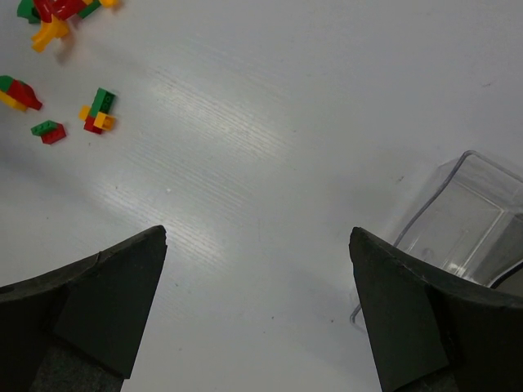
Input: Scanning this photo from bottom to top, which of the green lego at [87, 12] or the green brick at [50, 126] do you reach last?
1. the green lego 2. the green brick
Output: 1
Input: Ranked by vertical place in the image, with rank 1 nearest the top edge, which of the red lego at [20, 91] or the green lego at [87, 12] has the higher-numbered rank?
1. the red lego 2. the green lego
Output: 1
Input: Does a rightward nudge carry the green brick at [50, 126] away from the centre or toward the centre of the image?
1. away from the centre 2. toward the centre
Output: 2
